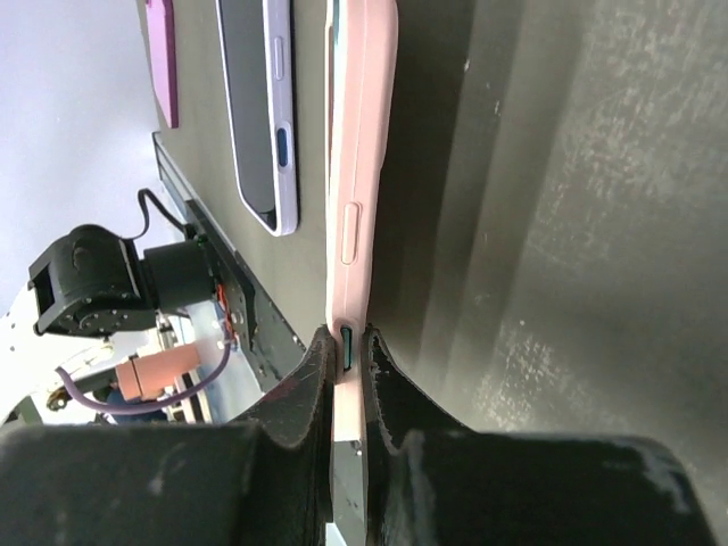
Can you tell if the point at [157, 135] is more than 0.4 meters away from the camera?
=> Yes.
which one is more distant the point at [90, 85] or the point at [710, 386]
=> My answer is the point at [90, 85].
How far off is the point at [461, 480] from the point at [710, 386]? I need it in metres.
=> They're about 0.084 meters apart.
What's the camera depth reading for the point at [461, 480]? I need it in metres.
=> The camera is 0.032 meters from the point at [461, 480].
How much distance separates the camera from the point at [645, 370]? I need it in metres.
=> It's about 0.099 meters away.
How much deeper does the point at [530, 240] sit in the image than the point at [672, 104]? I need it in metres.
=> Estimated 0.036 meters.
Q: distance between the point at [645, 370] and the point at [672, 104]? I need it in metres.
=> Close to 0.056 meters.
